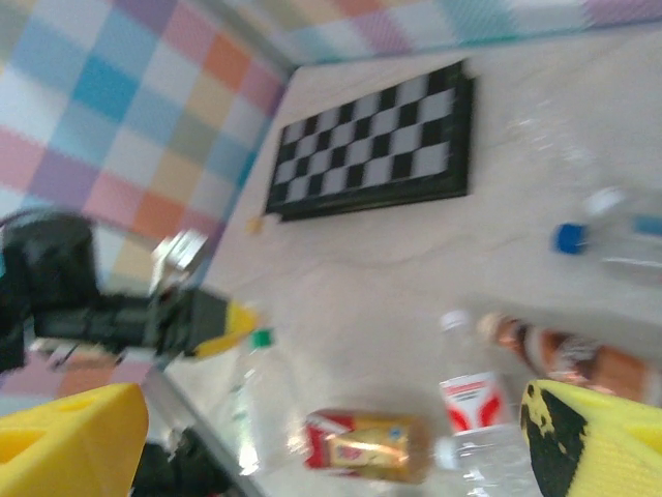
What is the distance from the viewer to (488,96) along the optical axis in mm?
536

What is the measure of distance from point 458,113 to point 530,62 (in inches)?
4.46

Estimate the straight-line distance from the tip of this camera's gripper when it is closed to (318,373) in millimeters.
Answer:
508

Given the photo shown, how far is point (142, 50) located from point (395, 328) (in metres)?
0.656

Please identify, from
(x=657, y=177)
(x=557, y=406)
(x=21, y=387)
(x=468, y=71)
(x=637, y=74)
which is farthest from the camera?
(x=21, y=387)

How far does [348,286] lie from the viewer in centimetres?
59.4

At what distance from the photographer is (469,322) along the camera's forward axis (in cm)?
42.9

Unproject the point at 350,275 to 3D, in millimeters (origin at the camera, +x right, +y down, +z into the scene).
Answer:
(35, 38, 598)

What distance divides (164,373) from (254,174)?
0.457m

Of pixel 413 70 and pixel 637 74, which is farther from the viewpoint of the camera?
pixel 413 70

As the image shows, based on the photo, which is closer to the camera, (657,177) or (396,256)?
(657,177)

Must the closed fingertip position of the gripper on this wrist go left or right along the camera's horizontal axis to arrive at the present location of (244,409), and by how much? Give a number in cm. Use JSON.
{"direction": "left", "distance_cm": 8.0}

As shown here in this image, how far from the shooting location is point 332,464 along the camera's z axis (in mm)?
442

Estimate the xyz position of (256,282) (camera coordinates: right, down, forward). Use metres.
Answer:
(-0.127, 0.058, 0.738)

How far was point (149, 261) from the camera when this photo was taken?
82.9 centimetres

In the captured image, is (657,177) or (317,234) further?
(317,234)

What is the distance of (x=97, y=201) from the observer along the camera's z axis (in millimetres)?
737

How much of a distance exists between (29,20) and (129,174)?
0.878ft

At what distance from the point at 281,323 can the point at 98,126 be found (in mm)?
473

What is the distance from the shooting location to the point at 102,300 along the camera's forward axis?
15.02 inches

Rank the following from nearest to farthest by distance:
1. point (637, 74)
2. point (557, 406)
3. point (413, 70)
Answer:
1. point (557, 406)
2. point (637, 74)
3. point (413, 70)

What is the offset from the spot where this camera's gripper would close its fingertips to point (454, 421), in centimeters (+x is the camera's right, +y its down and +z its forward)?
(11.9, 12.6, 28.7)

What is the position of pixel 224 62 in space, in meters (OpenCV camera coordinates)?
(-0.208, -0.385, 0.832)

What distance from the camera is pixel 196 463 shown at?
2.093 feet

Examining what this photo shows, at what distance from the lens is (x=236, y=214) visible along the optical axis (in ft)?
2.796

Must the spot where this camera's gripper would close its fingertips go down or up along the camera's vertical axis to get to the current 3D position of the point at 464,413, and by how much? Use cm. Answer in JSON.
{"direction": "down", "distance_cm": 11.6}

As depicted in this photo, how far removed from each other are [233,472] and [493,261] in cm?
50.0
